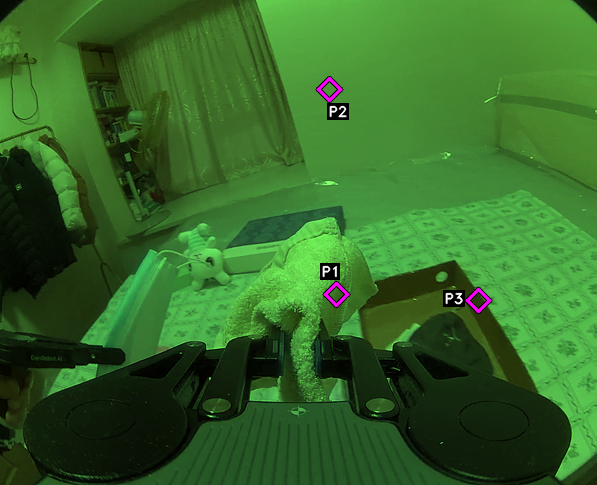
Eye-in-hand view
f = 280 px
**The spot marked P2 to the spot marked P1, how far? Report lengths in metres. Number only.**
1.437

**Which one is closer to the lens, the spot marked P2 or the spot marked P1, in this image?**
spot marked P1

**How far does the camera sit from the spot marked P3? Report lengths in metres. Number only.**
0.399

